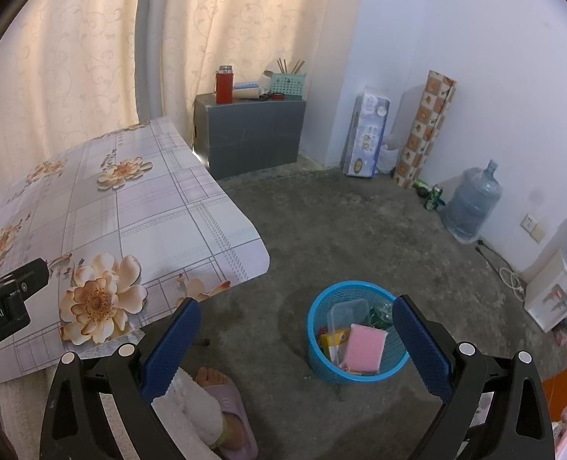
Can you tell me which is farther away, the spot at pixel (396,314) or the spot at pixel (296,35)? the spot at pixel (296,35)
Distance of the spot at pixel (352,311) from the lens? about 508 millimetres
Depth to the spot at pixel (221,174), please. about 1186 millimetres
How far from the camera would you say the spot at pixel (274,418) is? about 460 millimetres
